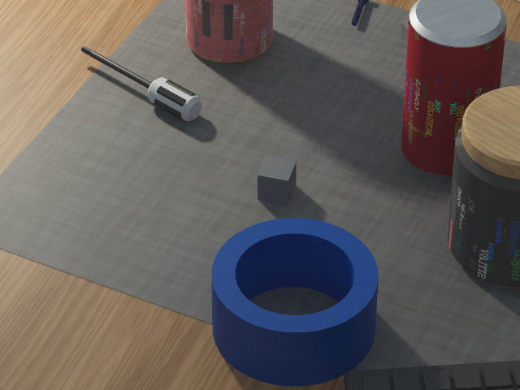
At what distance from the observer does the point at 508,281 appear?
134.1 cm

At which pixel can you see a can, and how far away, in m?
(448,75), 1.371 m

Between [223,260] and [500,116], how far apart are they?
20.3cm

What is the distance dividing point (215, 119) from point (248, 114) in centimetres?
2.5

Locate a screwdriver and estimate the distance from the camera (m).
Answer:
(159,91), 1.478 m

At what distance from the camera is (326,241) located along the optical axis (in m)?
1.315

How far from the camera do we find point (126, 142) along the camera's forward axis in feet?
4.800

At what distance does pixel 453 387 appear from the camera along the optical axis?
1262mm

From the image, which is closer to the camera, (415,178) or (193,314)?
(193,314)

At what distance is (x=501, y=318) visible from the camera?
1328mm

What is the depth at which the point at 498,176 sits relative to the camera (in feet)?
4.242

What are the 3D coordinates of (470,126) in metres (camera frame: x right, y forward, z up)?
(0.135, 1.307, 0.044)

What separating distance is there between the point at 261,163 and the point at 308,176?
1.42 inches

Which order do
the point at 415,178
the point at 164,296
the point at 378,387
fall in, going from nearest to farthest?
the point at 378,387 < the point at 164,296 < the point at 415,178

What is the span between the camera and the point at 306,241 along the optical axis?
1.322 metres

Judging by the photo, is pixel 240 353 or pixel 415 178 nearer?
pixel 240 353

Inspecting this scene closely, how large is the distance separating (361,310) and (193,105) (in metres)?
0.270

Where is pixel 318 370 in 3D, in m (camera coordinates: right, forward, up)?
(0.037, 1.274, -0.110)

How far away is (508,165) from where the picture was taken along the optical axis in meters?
1.282
